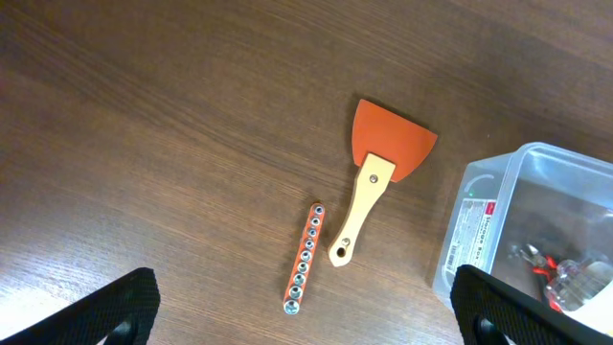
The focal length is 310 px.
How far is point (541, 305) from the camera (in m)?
0.068
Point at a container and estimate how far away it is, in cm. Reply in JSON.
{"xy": [534, 197], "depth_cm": 37.5}
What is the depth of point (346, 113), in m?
0.363
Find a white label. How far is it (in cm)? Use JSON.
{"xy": [469, 250], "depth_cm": 29.8}
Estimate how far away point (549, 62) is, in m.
0.384
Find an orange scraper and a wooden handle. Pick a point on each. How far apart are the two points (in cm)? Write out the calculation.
Orange scraper: pixel (393, 144), depth ≈ 35.1 cm
Wooden handle: pixel (375, 172), depth ≈ 34.7 cm
Gap across the image ≈ 3.8 cm
Depth gap = 35.1 - 34.7 = 0.4 cm
Straight-line distance = √(gap across the image² + depth gap²) = √(3.8² + 0.4²) = 3.8 cm
